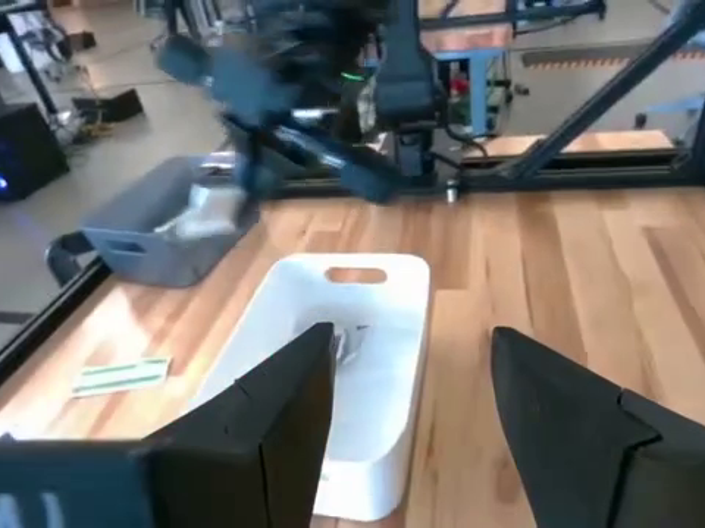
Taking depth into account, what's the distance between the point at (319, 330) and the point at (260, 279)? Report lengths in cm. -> Roughly 46.1 centimetres
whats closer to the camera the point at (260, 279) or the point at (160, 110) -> The point at (260, 279)
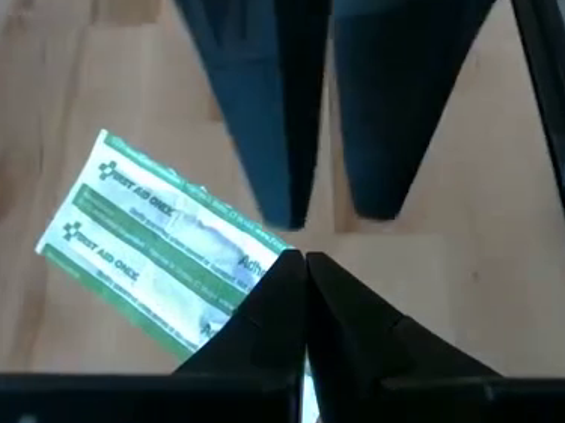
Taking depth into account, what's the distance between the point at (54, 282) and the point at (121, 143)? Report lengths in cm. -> Roughly 6.9 centimetres
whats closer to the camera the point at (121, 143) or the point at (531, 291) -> The point at (531, 291)
